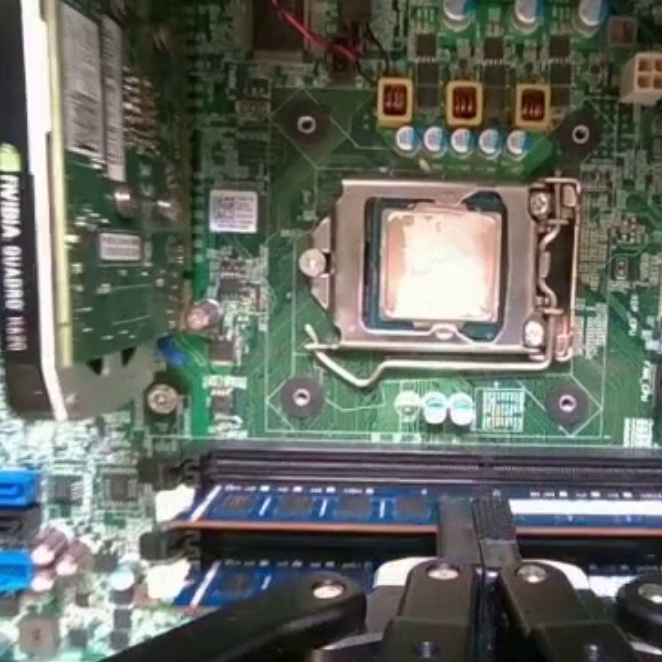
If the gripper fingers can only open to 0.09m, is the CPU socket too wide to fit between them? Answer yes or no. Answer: no
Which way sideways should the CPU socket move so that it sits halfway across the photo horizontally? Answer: left
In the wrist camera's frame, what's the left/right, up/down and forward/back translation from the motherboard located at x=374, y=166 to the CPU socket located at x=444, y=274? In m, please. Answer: right: 0.019m, down: 0.029m, back: 0.000m
